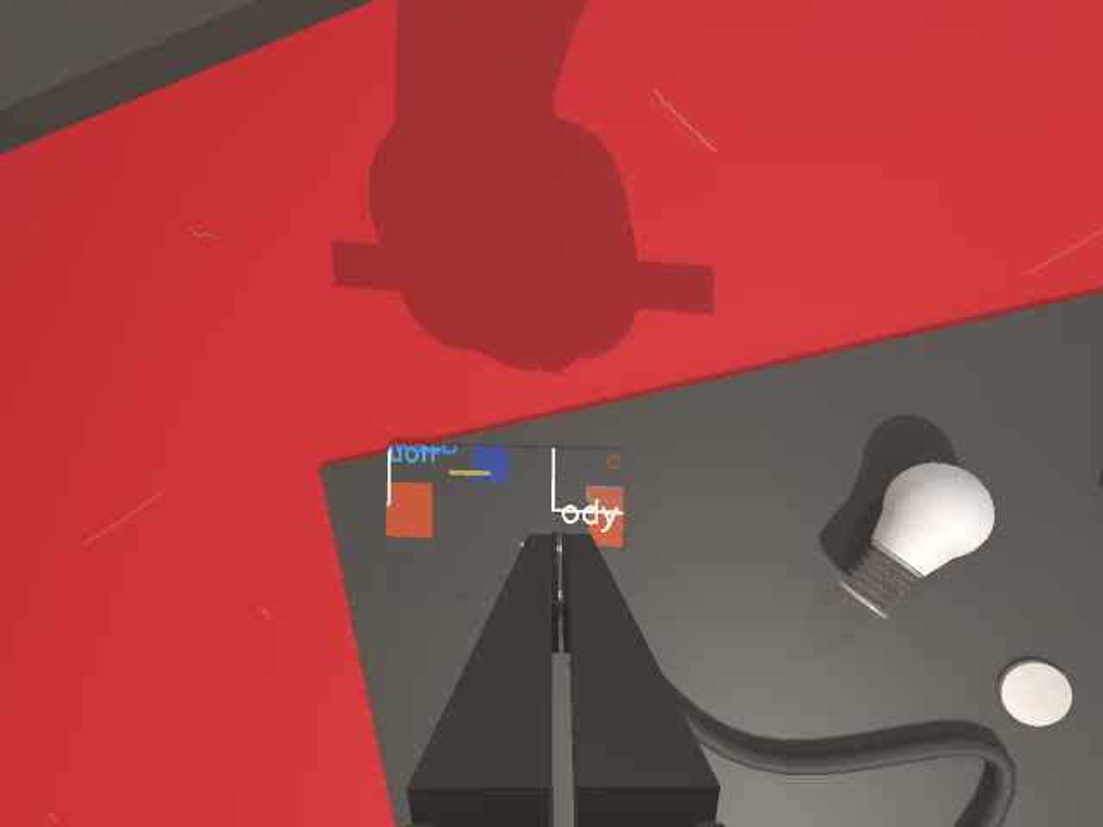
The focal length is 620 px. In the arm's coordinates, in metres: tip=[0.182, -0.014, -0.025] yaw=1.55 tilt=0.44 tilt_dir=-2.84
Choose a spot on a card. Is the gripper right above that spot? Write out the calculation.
Card: at (492, 510)
Spot straight below the gripper: (587, 507)
Gap right in the picture: about -0.034 m
Gap up in the picture: about -0.002 m
Picture right, in the arm's axes = (cos(yaw), sin(yaw)) = (cos(1.55), sin(1.55)) = (0.021, 1.000)
Picture up, in the arm's axes = (-sin(yaw), cos(yaw)) = (-1.000, 0.021)
Move = gap right * picture right + gap up * picture up = -0.034 * (0.021, 1.000) + (-0.002) * (-1.000, 0.021) = (0.001, -0.034) m
New position = tip + move = (0.182, -0.014) + (0.001, -0.034) = (0.183, -0.048) m
Distance to move = sqrt(0.001^2 + (-0.034)^2) = 0.034 m
Lined up (within 0.02 m)? 0.034 >= 0.02, so no
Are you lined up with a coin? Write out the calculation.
Coin: at (1034, 693)
Spot straight below the gripper: (587, 507)
Gap right in the picture: about 0.140 m
Gap up in the picture: about -0.056 m
Picture right, in the arm's axes = (cos(yaw), sin(yaw)) = (cos(1.55), sin(1.55)) = (0.021, 1.000)
Picture up, in the arm's axes = (-sin(yaw), cos(yaw)) = (-1.000, 0.021)
Move = gap right * picture right + gap up * picture up = 0.140 * (0.021, 1.000) + (-0.056) * (-1.000, 0.021) = (0.059, 0.139) m
New position = tip + move = (0.182, -0.014) + (0.059, 0.139) = (0.241, 0.125) m
Distance to move = sqrt(0.059^2 + 0.139^2) = 0.151 m
Lined up (within 0.02 m)? 0.151 >= 0.02, so no
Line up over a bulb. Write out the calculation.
Bulb: at (921, 531)
Spot straight below the gripper: (587, 507)
Gap right in the picture: about 0.098 m
Gap up in the picture: about -0.002 m
Picture right, in the arm's axes = (cos(yaw), sin(yaw)) = (cos(1.55), sin(1.55)) = (0.021, 1.000)
Picture up, in the arm's axes = (-sin(yaw), cos(yaw)) = (-1.000, 0.021)
Move = gap right * picture right + gap up * picture up = 0.098 * (0.021, 1.000) + (-0.002) * (-1.000, 0.021) = (0.004, 0.098) m
New position = tip + move = (0.182, -0.014) + (0.004, 0.098) = (0.186, 0.084) m
Distance to move = sqrt(0.004^2 + 0.098^2) = 0.098 m
Lined up before moving (within 0.02 m)? 0.098 >= 0.02, so no
